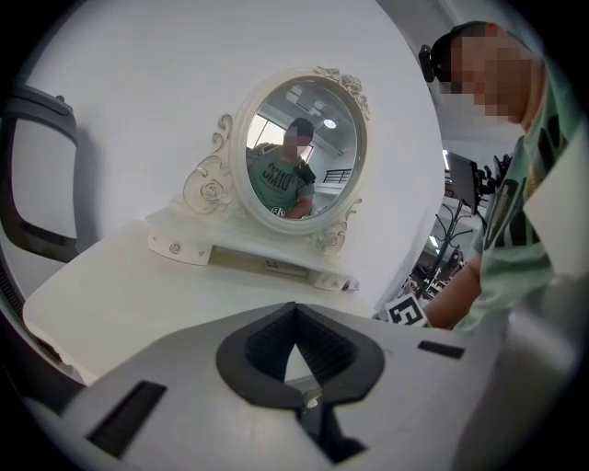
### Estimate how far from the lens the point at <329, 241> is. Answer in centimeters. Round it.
62 cm.

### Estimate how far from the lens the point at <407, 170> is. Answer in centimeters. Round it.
68 cm.

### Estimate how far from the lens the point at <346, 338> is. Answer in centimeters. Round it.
6 cm.

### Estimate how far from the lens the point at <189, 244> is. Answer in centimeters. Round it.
30 cm.

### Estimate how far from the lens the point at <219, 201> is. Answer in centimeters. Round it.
40 cm.

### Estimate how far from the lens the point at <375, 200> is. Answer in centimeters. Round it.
64 cm.

